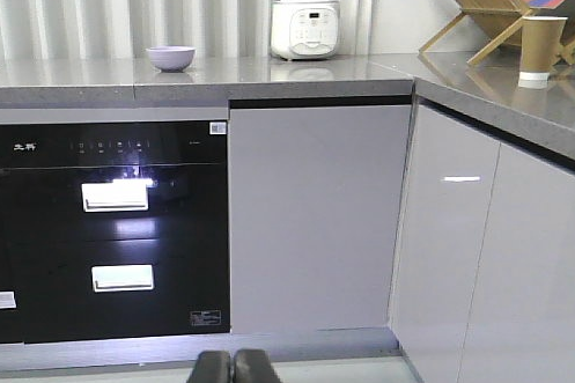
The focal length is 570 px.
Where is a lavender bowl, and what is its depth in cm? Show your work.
Position in the image: (170, 58)
Edges: (149, 59), (192, 59)
Apparent span = 192 - 149 = 43 px
True span ≈ 11.5 cm
Distance from the camera = focal length × true span / apparent span = 570 × 11.5 / 43 = 152.4 cm
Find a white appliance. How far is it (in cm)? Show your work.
Position in the image: (303, 29)
Edges: (271, 25), (339, 25)
Apparent span = 339 - 271 = 68 px
True span ≈ 21.6 cm
Distance from the camera = focal length × true span / apparent span = 570 × 21.6 / 68 = 181.1 cm
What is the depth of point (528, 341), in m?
0.976
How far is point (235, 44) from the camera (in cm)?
193.9
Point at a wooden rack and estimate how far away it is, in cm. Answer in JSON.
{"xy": [494, 17], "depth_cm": 168.8}
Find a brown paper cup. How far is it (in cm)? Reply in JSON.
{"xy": [543, 50], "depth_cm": 126.1}
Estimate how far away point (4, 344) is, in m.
1.647
